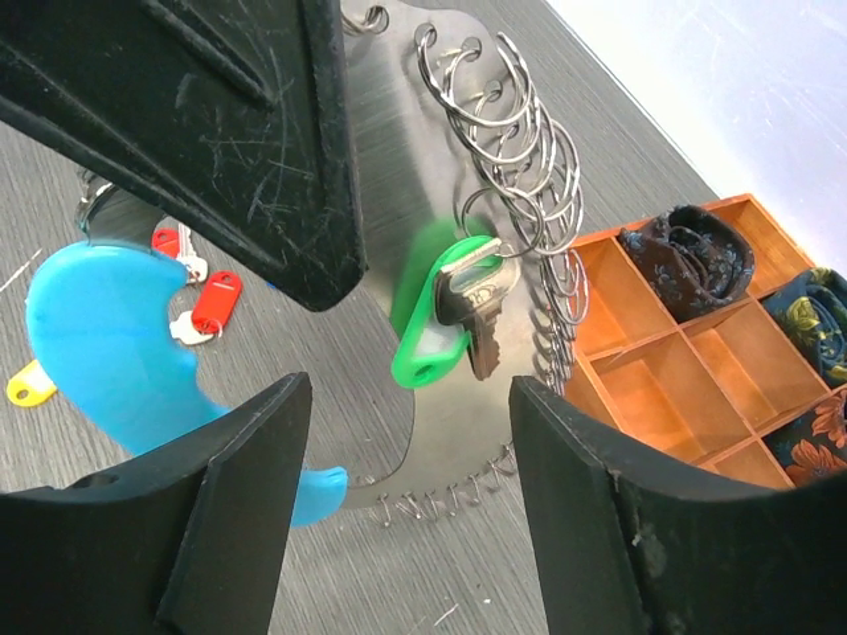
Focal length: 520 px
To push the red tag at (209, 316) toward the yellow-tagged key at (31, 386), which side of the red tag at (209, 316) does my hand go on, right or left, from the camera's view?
right

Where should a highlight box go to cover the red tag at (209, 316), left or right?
left

